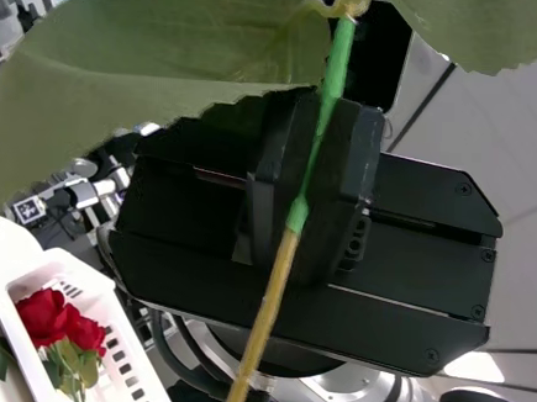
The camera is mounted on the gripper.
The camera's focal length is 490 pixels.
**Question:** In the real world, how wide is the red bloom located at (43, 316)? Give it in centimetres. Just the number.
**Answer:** 5.3

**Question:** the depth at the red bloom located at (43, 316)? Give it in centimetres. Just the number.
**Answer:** 63.0

